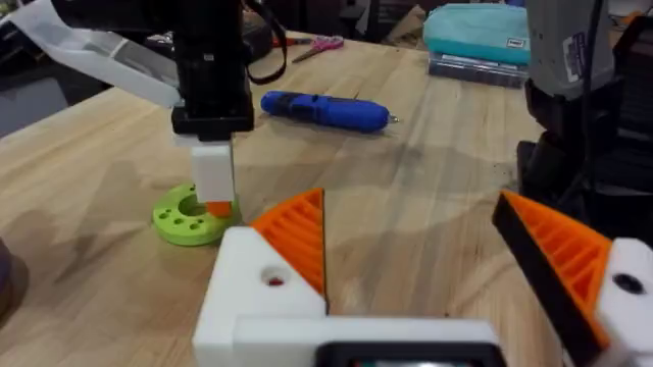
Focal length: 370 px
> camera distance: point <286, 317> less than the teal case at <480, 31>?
yes
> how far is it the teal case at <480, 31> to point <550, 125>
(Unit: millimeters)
Roughly 423 millimeters.
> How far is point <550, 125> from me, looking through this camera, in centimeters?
That's 39.5 centimeters.
